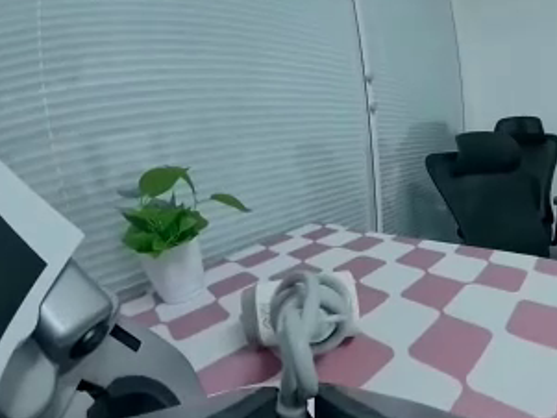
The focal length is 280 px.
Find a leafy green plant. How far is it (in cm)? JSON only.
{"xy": [161, 222], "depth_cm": 39.9}
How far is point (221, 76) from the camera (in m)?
0.569
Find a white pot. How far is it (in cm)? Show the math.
Position in the image: (178, 270)
Edges: (150, 282), (202, 266)
Size in the image = sqrt((202 - 150)^2 + (282 - 266)^2) = 54 px
True size: about 8.6 cm
Distance = focal length * true size / size in the image = 280 * 8.6 / 54 = 44.6 cm
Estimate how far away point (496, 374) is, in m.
0.207
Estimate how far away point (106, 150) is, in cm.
45.0
